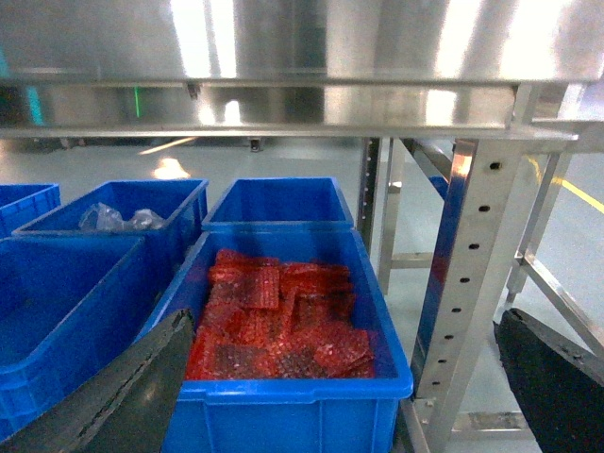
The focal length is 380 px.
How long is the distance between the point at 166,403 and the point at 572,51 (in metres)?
0.30

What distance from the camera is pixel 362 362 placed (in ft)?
1.94

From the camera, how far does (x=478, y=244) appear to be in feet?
1.49

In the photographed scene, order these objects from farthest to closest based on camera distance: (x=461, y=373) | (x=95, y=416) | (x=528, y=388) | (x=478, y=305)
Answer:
(x=461, y=373) > (x=478, y=305) > (x=528, y=388) > (x=95, y=416)

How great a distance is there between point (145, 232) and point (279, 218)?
55.1 cm

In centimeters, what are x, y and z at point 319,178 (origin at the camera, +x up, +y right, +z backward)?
(19.0, 3.8, -129.7)

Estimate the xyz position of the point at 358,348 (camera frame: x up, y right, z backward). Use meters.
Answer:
(-0.180, 0.078, -0.595)

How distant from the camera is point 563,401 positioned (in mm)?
78

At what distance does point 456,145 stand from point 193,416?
44.1cm

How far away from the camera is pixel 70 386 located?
56.0 centimetres

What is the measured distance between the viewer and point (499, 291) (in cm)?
49.5

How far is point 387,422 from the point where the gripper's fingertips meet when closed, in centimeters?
43.5

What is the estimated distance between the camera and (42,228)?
948 millimetres

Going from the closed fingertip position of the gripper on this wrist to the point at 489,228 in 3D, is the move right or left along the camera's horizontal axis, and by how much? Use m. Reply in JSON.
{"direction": "right", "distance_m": 0.204}

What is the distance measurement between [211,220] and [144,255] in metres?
0.17

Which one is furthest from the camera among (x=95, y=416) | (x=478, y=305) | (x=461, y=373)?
(x=461, y=373)

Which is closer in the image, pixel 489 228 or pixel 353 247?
pixel 489 228

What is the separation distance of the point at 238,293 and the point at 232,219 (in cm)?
44.3

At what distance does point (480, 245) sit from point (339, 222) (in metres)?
0.46

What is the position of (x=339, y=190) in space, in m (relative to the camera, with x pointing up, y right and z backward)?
(0.135, 0.095, -1.165)

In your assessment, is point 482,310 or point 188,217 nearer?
point 482,310

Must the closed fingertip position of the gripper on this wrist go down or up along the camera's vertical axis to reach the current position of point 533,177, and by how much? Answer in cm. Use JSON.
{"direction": "up", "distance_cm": 8.4}

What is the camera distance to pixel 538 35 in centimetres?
24.6

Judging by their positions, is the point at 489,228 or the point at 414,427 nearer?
the point at 489,228

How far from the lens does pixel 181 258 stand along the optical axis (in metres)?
1.03

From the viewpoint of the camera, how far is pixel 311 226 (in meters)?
0.88

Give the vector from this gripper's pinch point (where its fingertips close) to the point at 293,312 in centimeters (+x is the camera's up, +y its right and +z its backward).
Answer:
(-12.5, -3.6, -61.6)
